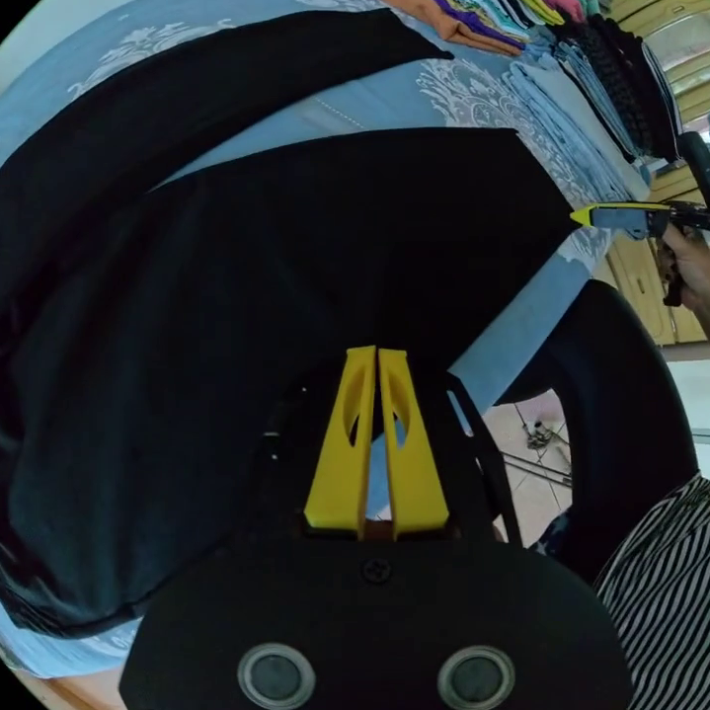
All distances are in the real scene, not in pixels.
distance between pixel (250, 253) and pixel (184, 191) = 12.4 cm
range to pixel (490, 194) = 37.5 cm
real distance pixel (138, 348) to pixel (490, 194) = 52.4 cm
distance from pixel (436, 283) to pixel (233, 303) = 23.9 cm
pixel (138, 348) z-depth = 23.1 cm
